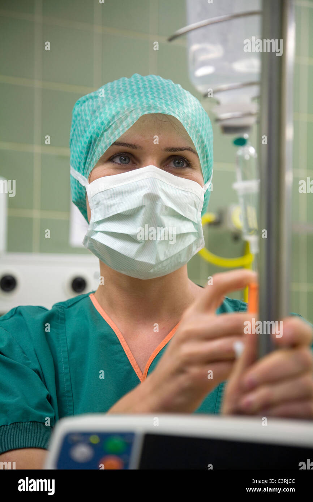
If you measured straight from the orange trim on scrub neckline at [125, 343] to the green surgical cap at [122, 115] with a ruler, what would you get (cm)? Answer in JSON.
Answer:
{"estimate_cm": 30.4}
what is distance between the surface at [194, 238] and the pleated face mask at [145, 221]
I need it in cm. Answer in JSON.
Answer:
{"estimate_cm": 8.5}
Estimate the distance between the camera and the orange trim on scrub neckline. I need it in cm. Answer in JSON.
Answer:
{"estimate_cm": 99.0}
